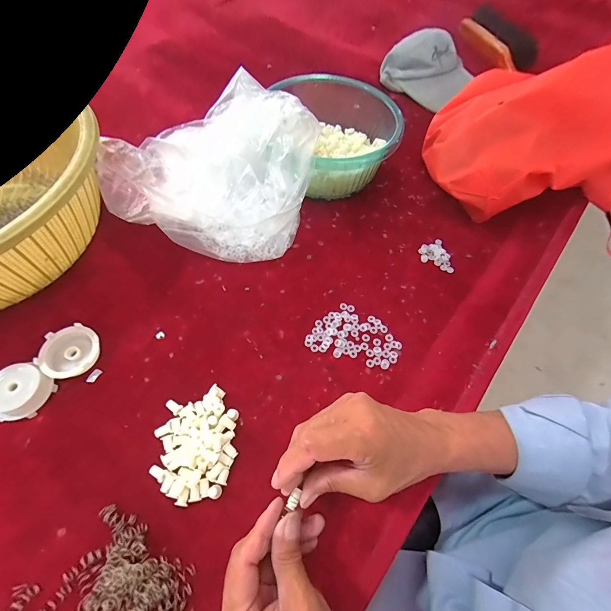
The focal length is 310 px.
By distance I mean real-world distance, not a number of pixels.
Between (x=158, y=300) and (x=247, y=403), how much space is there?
17.2cm

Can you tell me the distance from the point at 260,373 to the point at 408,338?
0.181 m

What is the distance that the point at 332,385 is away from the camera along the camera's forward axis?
350 mm

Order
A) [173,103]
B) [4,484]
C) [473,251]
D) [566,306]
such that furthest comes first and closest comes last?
[566,306], [173,103], [473,251], [4,484]

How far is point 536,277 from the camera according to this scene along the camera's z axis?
0.440 m

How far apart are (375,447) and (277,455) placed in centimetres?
13.1

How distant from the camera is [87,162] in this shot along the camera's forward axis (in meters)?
0.321

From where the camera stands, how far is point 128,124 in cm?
56.7

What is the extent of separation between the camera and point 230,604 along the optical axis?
0.673ft

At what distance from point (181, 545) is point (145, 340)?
207mm

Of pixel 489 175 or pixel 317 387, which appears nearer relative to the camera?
pixel 317 387

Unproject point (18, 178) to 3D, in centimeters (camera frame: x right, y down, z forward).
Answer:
(-43.3, -19.2, 47.2)

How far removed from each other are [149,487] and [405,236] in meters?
0.433

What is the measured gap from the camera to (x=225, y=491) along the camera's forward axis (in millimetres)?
293

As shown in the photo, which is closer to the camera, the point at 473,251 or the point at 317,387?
the point at 317,387

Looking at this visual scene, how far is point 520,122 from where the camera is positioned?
439 millimetres

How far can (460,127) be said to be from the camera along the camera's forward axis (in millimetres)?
452

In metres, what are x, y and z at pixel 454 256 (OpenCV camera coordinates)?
(0.210, -0.070, 0.442)

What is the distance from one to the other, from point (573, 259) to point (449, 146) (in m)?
0.979

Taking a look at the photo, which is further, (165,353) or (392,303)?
(392,303)

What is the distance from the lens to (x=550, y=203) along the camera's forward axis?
1.628 ft

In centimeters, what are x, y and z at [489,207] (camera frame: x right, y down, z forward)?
(26.0, -13.9, 44.3)

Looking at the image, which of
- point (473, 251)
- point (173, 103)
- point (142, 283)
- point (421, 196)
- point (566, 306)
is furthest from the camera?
point (566, 306)
